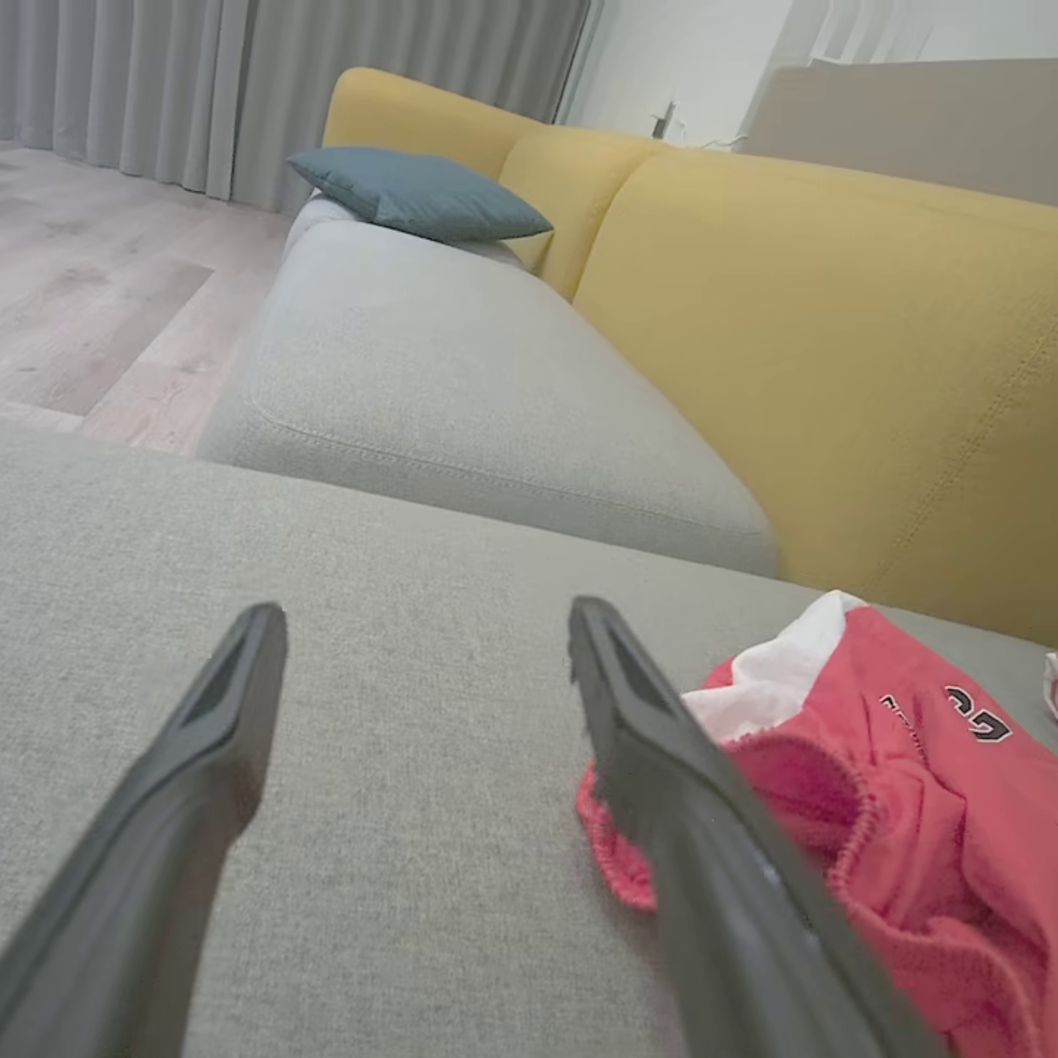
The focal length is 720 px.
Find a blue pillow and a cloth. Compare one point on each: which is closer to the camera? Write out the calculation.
Blue pillow: at (426, 196), depth: about 155.5 cm
Cloth: at (988, 857), depth: about 21.4 cm
Comparison: 21.4 < 155.5
Closer: cloth
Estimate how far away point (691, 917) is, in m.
0.07
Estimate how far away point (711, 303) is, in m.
1.00
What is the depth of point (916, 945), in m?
0.19
